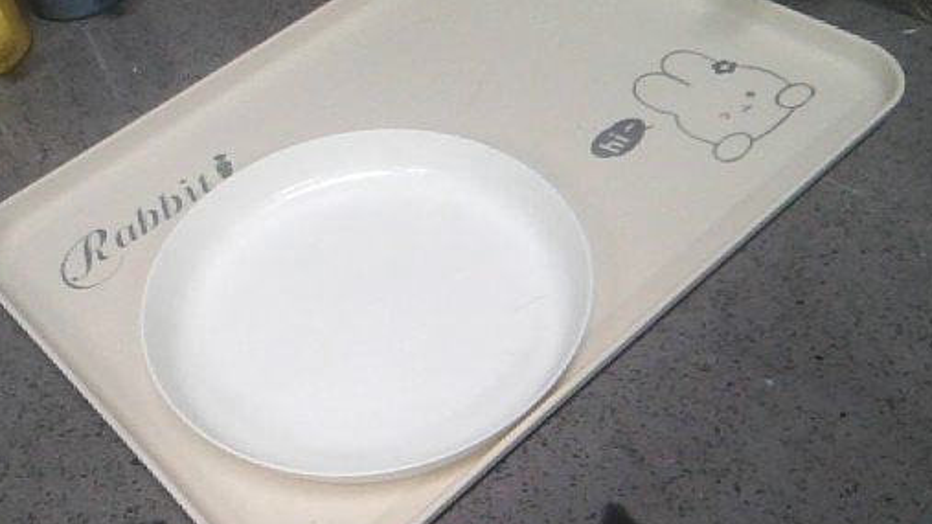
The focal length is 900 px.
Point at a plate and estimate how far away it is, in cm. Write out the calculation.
Position in the image: (368, 298)
Edges: (144, 305), (591, 305)
Span in the image = 591 - 144 = 447 px
Real span ≈ 18.1 cm
Distance = focal length * real span / span in the image = 900 * 18.1 / 447 = 36.4 cm
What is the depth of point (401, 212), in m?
0.408
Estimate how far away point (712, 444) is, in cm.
32.9
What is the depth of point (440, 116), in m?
0.450
